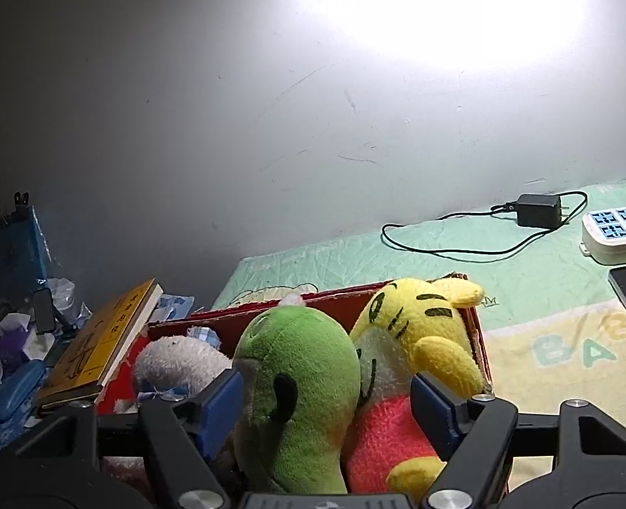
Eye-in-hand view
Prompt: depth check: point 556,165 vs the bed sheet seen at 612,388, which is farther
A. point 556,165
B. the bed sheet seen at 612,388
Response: A. point 556,165

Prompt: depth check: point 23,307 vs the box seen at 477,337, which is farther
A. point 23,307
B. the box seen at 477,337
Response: A. point 23,307

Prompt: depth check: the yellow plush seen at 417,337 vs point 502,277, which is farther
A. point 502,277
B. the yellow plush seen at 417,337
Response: A. point 502,277

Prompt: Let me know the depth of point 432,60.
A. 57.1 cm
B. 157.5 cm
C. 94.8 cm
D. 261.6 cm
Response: A. 57.1 cm

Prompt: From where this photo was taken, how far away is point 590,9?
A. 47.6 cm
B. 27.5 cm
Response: A. 47.6 cm

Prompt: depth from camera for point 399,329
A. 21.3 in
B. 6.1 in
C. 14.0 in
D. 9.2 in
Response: D. 9.2 in

